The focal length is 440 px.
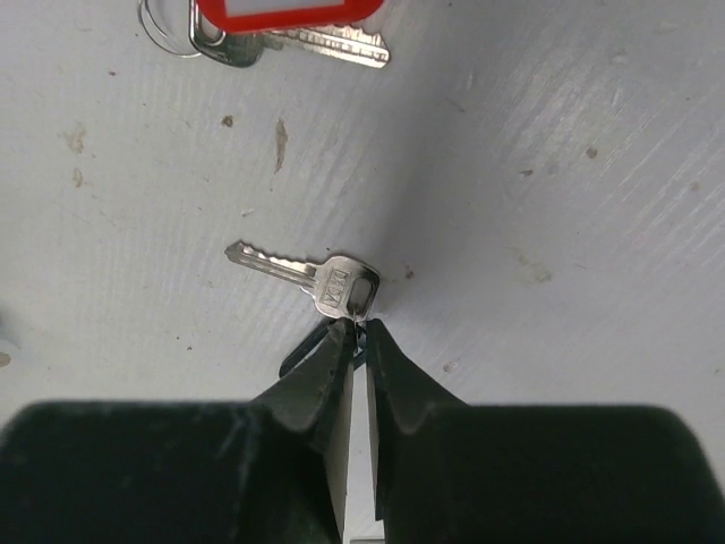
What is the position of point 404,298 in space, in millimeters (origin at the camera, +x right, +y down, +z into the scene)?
(14, 8, 151)

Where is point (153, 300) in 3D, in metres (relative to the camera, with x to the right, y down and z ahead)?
(-0.082, 0.010, 0.171)

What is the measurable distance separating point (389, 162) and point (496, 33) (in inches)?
1.64

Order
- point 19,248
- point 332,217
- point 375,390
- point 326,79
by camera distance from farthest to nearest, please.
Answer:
point 19,248 > point 332,217 > point 326,79 > point 375,390

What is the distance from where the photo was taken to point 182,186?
14.1 centimetres

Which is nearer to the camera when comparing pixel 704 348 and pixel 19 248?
pixel 704 348

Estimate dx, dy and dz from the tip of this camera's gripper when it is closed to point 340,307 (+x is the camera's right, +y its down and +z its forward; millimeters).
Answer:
(-7, -6, 7)

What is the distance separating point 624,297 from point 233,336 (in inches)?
5.47

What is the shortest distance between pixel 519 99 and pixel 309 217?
0.069 m

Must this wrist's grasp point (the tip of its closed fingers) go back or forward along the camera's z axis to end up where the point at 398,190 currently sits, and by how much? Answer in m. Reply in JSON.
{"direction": "back", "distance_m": 0.019}

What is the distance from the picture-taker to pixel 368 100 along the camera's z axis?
0.387ft

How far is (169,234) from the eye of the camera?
15.2 centimetres

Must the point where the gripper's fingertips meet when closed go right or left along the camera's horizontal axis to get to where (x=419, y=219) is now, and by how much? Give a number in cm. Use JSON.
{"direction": "right", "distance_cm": 1.8}

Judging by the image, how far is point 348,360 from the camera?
108mm

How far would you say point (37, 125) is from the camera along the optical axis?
0.452ft

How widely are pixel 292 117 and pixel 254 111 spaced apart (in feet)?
0.037

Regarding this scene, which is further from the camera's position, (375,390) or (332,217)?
(332,217)

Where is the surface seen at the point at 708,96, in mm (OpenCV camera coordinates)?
(82, -43, 105)

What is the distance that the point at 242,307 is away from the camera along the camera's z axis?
0.165 meters

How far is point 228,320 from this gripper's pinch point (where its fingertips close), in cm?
5.5

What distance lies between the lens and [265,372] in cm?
18.2

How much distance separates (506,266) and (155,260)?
122mm

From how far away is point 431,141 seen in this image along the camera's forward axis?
12.1 cm

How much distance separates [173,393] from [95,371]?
3.8 cm

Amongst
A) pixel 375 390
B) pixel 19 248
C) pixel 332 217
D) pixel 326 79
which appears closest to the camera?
pixel 375 390

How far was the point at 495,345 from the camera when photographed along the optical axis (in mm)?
155

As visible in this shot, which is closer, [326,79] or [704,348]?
[326,79]
